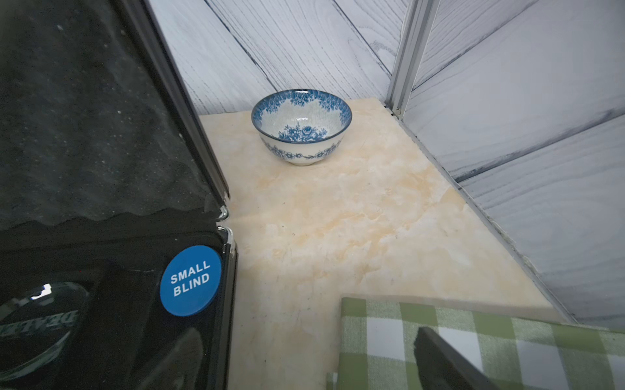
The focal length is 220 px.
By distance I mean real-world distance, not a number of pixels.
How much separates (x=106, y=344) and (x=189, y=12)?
0.360 m

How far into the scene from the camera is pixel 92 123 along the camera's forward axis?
106 millimetres

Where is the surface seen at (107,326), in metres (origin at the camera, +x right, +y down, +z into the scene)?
(-0.137, 0.075, 0.147)

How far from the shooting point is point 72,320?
0.498 ft

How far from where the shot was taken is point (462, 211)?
0.233 m

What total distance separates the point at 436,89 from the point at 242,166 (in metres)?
0.316

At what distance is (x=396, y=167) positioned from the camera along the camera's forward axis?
275 mm

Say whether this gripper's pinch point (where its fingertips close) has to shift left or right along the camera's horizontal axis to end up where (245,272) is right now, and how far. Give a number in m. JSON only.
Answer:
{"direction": "left", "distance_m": 0.055}

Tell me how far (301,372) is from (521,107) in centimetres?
33.6

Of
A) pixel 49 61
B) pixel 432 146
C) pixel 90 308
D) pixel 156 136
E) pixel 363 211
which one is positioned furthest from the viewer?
pixel 432 146

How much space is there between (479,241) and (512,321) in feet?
0.251

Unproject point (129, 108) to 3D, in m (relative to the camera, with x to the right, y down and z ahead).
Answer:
(-0.083, -0.043, 0.101)

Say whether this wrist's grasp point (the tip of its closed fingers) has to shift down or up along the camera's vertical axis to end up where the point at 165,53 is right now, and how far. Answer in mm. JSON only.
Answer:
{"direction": "up", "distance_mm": 110}

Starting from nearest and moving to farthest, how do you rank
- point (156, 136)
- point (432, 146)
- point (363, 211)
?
point (156, 136) → point (363, 211) → point (432, 146)

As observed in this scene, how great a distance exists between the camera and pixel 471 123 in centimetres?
30.0

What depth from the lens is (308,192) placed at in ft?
0.808

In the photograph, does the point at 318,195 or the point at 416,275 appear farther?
the point at 318,195

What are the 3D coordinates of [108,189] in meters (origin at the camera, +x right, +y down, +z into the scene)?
(-0.137, -0.012, 0.149)

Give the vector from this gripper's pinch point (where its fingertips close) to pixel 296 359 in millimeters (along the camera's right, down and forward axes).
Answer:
(-10, 48, 56)

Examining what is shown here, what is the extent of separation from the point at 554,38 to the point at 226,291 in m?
0.368

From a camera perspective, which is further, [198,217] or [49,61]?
[198,217]

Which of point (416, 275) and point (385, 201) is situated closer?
point (416, 275)

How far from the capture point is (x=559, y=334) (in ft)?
0.482

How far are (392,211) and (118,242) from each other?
24.6 cm

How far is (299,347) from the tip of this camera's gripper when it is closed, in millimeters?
75

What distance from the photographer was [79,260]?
0.166 m

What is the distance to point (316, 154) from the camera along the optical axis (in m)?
0.252
